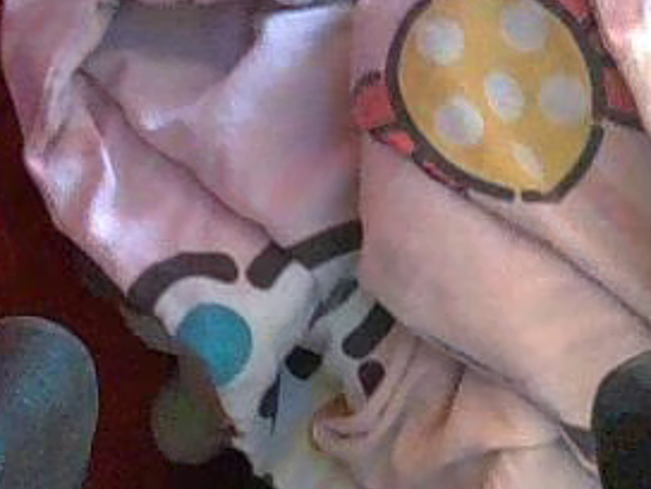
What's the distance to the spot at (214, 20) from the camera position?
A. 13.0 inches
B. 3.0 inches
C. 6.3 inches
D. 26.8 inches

A

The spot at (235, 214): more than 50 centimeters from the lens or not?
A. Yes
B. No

B

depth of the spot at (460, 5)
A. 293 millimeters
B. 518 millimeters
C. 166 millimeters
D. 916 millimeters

A

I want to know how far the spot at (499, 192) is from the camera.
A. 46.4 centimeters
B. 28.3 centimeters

B

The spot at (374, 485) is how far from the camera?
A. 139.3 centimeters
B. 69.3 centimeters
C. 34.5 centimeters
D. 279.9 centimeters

C

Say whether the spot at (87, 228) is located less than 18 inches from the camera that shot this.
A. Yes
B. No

A

